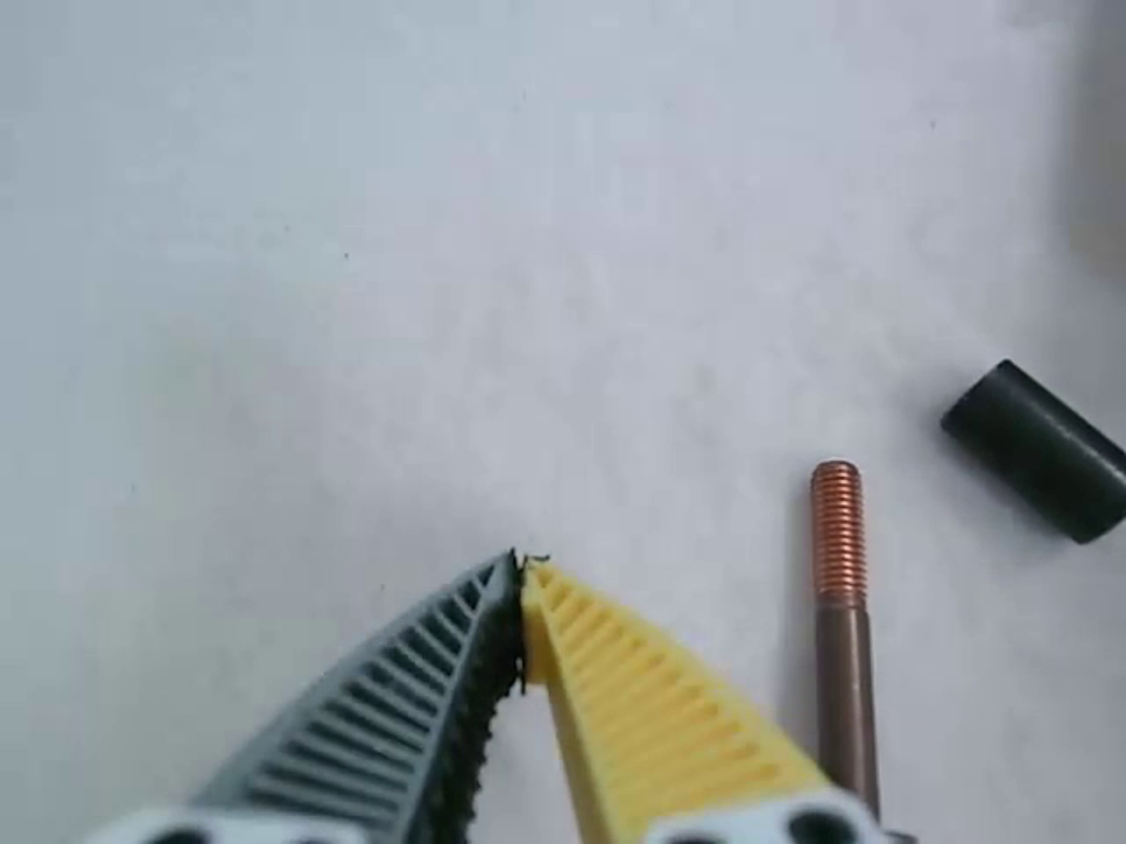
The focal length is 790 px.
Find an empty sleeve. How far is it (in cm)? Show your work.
Position in the image: (1037, 449)
Endpoints: (1012, 491), (1079, 415)
Apparent size = sqrt((1079 - 1012)^2 + (491 - 415)^2) = 101 px
True size ≈ 2.1 cm
Depth = focal length * true size / apparent size = 790 * 2.1 / 101 = 16.4 cm
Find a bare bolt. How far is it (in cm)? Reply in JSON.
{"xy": [843, 616], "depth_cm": 16.4}
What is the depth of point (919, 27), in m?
0.222
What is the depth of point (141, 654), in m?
0.197
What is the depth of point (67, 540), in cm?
21.5
